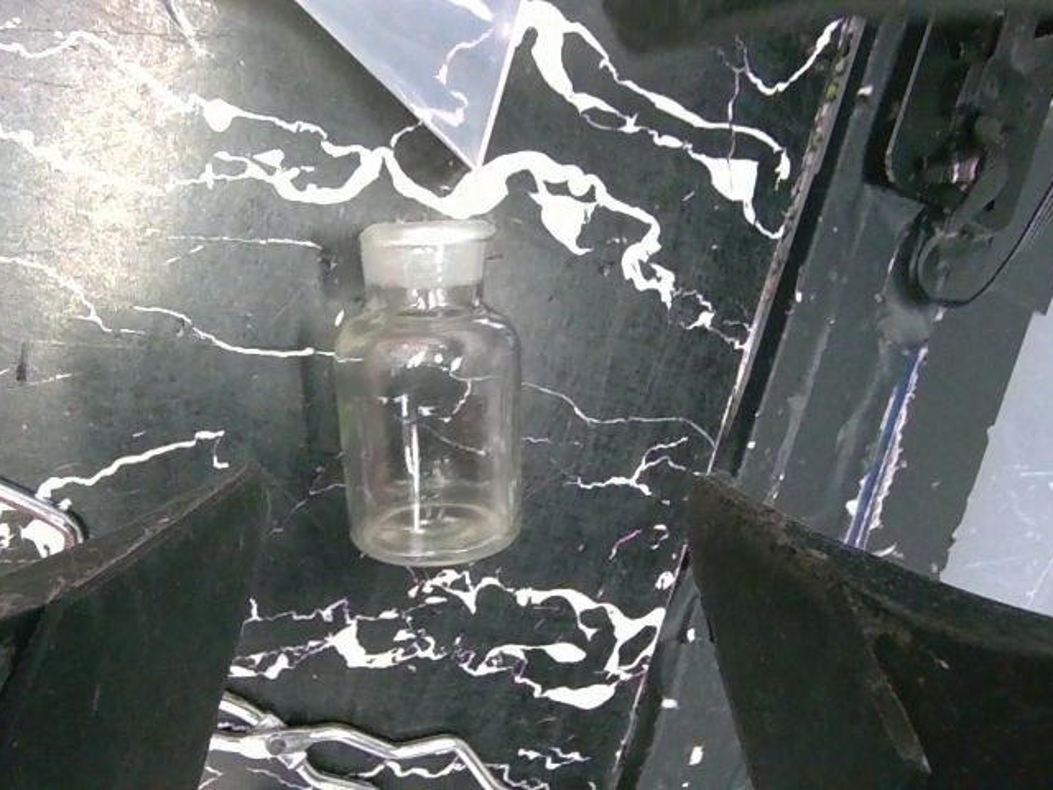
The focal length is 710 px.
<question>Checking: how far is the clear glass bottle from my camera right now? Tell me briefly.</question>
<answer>Somewhere near 166 millimetres.</answer>
